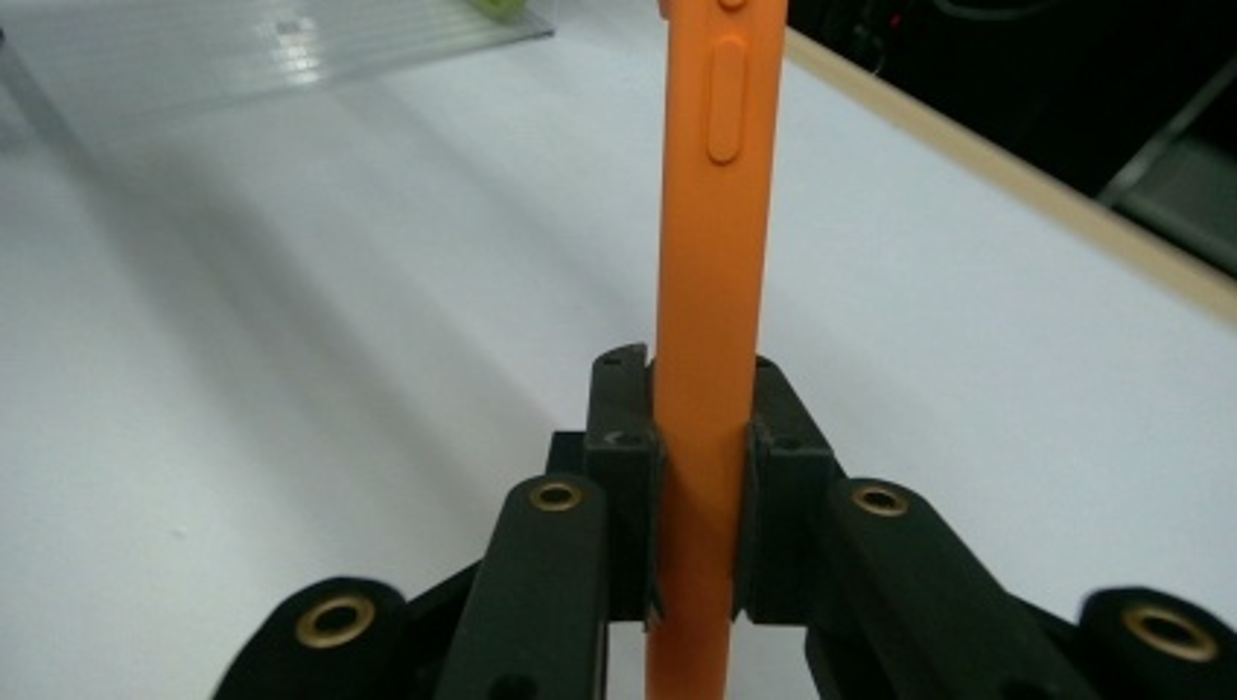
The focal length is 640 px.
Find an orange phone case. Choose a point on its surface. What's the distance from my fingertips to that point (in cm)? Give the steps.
Where the fingertips would meet: at (668, 387), depth ≈ 11.2 cm
Orange phone case: at (716, 263), depth ≈ 7.2 cm
Ahead = object depth - fingertip depth = 7.2 - 11.2 = -4.0 cm
Right of the fingertips ≈ 0.2 cm
Down from the fingertips ≈ -1.6 cm
Straight-line distance = √(ahead² + right² + down²) = √((-4.0)² + 0.2² + (-1.6)²) = 4.3 cm
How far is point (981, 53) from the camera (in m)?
1.233
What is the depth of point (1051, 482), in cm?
20.1
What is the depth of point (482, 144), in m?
0.265
